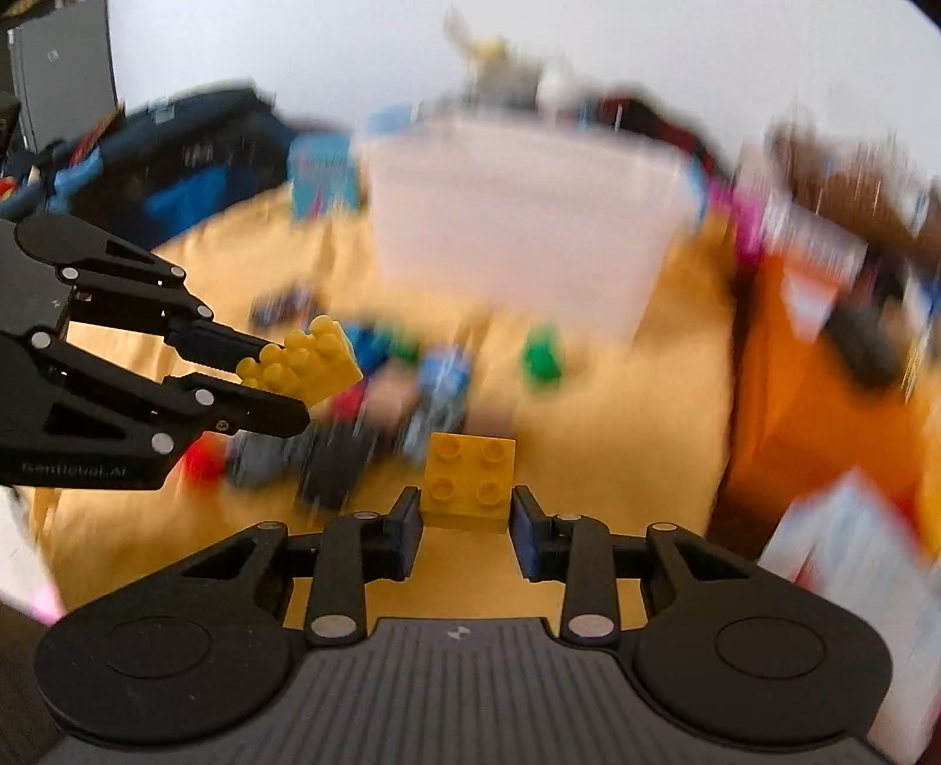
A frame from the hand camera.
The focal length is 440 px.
[request] How far away does the square yellow brick at pixel <469, 480> sit from the point where this was shot? No need to be exact.
[reply] 124 mm.
[request] narrower than 50 mm, the square yellow brick at pixel <469, 480>?
[reply] Yes.
[request] Find the distance between the single block at pixel <543, 359> and the camera. No need to be exact.
[reply] 280 mm.
[request] Depth to the cloth-covered table at pixel <618, 424>, please. No need to be exact.
[reply] 273 mm.
[request] What's the distance to the blurred white bin at pixel <530, 230> from the camera position? No need to be exact.
[reply] 283 mm.
